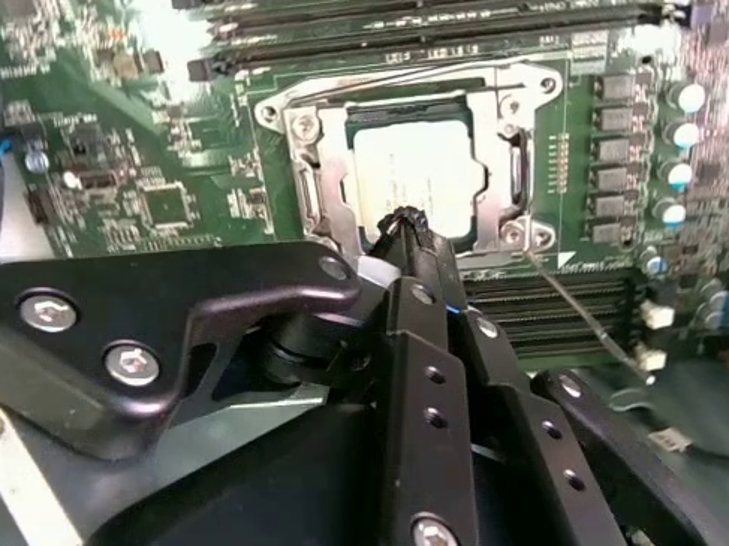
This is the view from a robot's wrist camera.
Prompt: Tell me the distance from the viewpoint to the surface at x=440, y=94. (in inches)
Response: 7.7 inches

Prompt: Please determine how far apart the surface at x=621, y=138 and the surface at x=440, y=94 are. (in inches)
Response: 2.5 inches

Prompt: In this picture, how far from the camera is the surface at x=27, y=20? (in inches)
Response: 7.8 inches

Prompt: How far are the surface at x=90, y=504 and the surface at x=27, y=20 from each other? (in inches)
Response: 7.4 inches

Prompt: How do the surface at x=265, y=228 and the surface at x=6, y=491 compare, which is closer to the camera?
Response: the surface at x=6, y=491

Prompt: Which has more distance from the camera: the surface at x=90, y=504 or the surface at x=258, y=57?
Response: the surface at x=258, y=57

